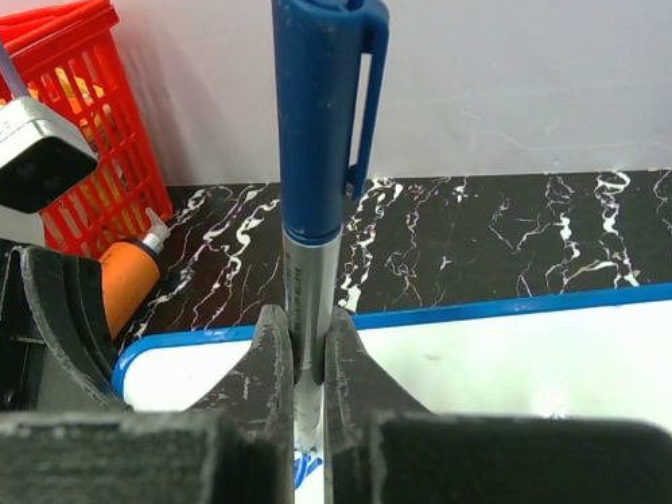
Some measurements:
Quick one: depth of the surface at (x=352, y=46)? In centimeters, please. -> 6.6 cm
Quick one: the surface at (x=505, y=341) or the surface at (x=442, y=228), which is farther out from the camera? -> the surface at (x=442, y=228)
How much distance separates the camera from the surface at (x=78, y=349)? In centimeters, please. -> 21.2 cm
